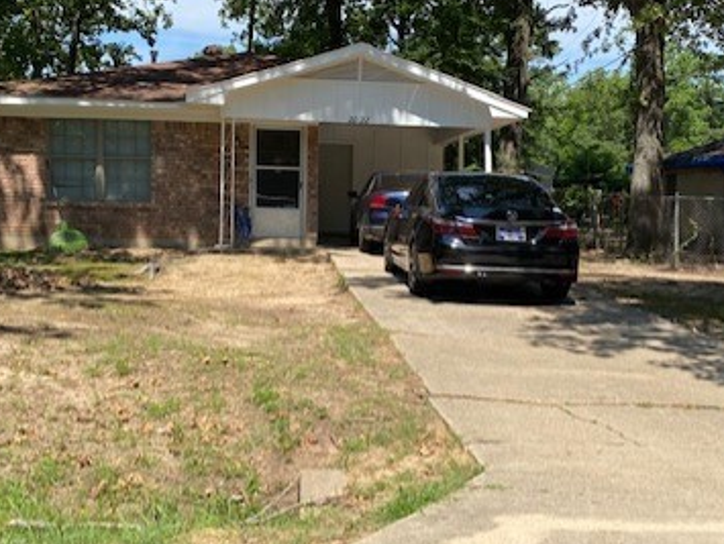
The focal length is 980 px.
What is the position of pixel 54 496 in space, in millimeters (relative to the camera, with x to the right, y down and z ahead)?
(-1745, 1271, 5570)

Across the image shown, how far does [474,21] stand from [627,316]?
62.7 feet

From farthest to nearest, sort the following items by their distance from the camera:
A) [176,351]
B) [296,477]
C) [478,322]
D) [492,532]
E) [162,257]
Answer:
[162,257] > [478,322] > [176,351] > [296,477] > [492,532]

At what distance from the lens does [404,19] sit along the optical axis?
101 feet

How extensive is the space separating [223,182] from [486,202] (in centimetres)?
770

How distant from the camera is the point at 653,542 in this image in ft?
15.2

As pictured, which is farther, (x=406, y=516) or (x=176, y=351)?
(x=176, y=351)

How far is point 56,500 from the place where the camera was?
5.53 metres

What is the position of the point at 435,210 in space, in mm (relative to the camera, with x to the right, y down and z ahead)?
(868, -724, 11578)

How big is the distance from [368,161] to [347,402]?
18409mm

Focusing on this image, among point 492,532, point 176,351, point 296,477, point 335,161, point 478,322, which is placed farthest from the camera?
point 335,161

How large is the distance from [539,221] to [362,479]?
20.7 ft

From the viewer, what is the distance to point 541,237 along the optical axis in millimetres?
11447

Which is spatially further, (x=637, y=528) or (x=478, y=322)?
(x=478, y=322)

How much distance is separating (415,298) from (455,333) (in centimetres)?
220

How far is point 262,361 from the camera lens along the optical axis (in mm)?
8103

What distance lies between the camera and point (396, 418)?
671 centimetres

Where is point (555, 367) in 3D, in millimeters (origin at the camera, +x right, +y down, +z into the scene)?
(1670, 825, 8453)

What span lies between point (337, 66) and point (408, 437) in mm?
12617

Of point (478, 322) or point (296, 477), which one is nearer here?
point (296, 477)

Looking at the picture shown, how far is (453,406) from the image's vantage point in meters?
6.99

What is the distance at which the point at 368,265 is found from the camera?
15.7 metres

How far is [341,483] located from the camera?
5.69 m
